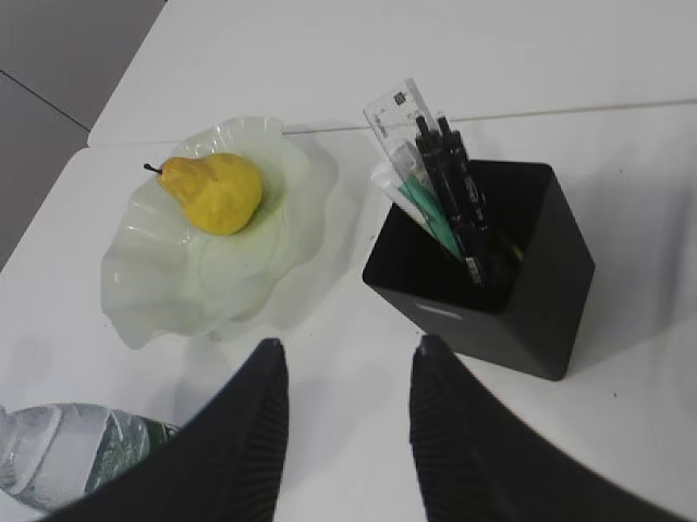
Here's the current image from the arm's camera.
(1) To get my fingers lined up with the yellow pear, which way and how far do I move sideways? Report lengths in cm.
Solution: 10.2 cm to the left
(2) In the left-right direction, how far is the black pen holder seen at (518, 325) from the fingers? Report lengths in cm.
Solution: 7.3 cm to the right
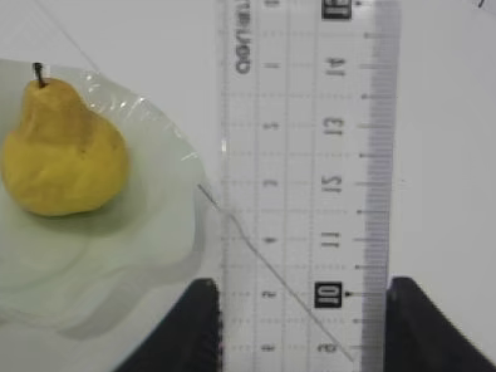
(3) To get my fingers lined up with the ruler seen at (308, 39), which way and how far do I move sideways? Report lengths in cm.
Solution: 0.2 cm to the right
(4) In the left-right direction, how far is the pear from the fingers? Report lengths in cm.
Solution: 13.3 cm to the left
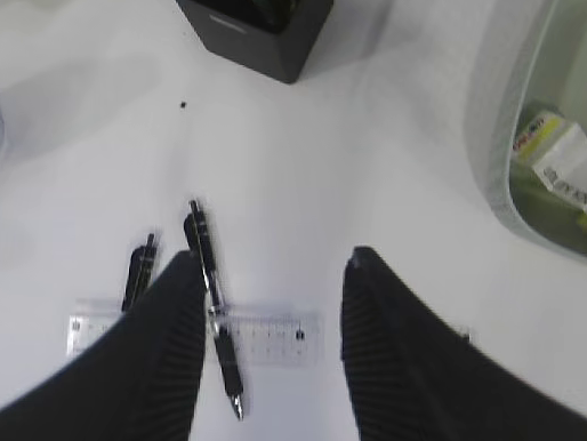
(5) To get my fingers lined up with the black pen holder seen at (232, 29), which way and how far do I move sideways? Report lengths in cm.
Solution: 1.7 cm to the left
